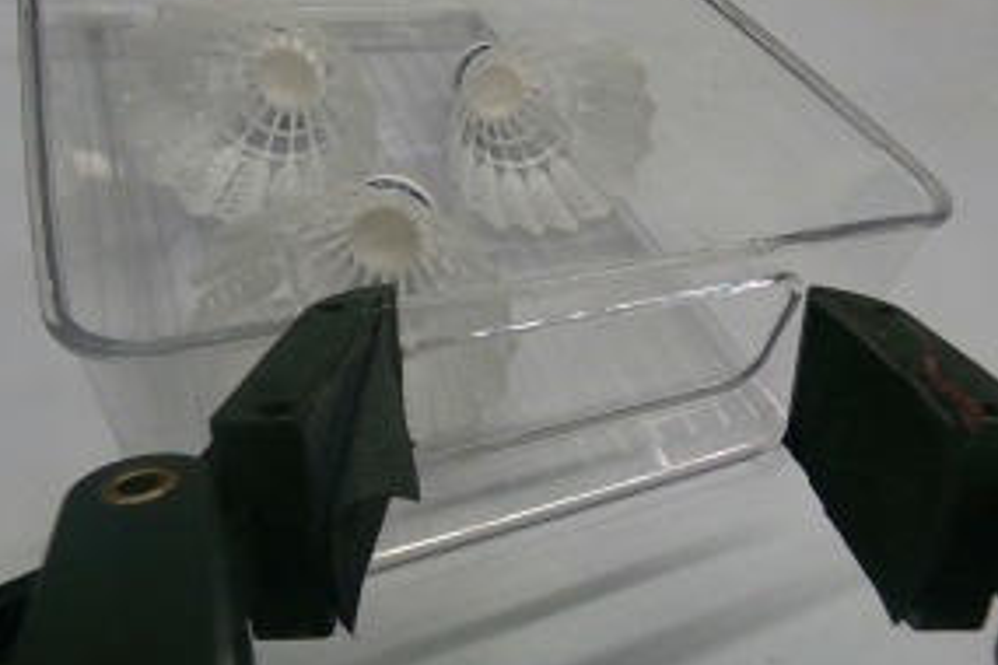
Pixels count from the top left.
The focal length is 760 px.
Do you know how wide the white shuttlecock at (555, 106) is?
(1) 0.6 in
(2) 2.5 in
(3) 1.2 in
2
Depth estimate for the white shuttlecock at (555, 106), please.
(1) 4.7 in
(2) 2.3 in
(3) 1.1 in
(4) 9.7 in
4
